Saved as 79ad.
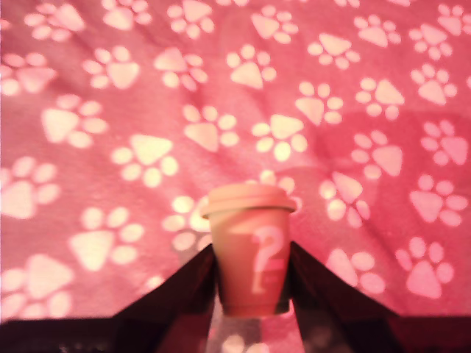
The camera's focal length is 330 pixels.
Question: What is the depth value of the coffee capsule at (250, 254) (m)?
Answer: 0.108

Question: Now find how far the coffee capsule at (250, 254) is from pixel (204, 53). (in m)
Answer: 0.150

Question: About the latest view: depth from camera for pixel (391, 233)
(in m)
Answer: 0.184

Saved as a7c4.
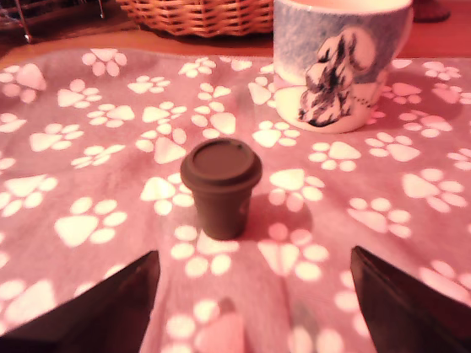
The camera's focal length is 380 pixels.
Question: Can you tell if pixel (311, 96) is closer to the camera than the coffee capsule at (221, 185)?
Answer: no

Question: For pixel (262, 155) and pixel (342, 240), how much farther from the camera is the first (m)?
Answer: 0.054

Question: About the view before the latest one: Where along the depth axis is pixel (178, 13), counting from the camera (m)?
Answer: 0.221

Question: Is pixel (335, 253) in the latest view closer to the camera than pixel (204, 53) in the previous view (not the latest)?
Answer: yes

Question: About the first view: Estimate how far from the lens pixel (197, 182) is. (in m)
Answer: 0.179

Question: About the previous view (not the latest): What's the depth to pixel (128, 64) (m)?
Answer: 0.201

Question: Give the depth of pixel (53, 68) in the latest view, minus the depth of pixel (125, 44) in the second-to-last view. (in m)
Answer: 0.089

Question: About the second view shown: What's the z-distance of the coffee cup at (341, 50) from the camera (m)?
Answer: 0.218

